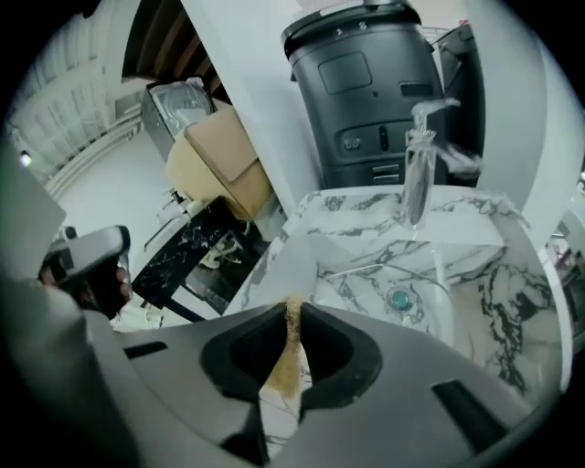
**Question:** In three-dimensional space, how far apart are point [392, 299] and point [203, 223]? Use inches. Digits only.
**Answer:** 25.9

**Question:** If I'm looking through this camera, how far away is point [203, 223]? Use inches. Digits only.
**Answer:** 19.9

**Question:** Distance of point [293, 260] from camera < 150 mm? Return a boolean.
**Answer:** False

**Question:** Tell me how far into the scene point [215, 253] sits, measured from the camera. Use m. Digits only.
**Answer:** 1.064

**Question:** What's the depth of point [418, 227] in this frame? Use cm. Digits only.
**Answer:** 18.7

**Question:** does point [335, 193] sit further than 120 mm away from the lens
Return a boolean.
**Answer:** True

